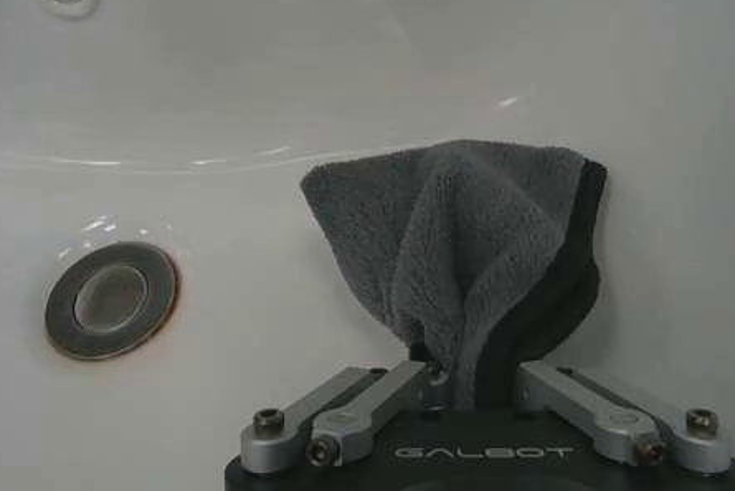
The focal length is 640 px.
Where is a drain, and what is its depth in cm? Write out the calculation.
Location: (113, 300)
Endpoints: (48, 332), (174, 269)
Size in pixels = √((174 - 48)² + (332 - 269)²) = 141 px
Actual size ≈ 6.0 cm
Distance = focal length × actual size / size in pixels = 640 × 6.0 / 141 = 27.2 cm
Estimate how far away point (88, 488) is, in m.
0.24
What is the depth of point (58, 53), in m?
0.27
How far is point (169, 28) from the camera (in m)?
0.26
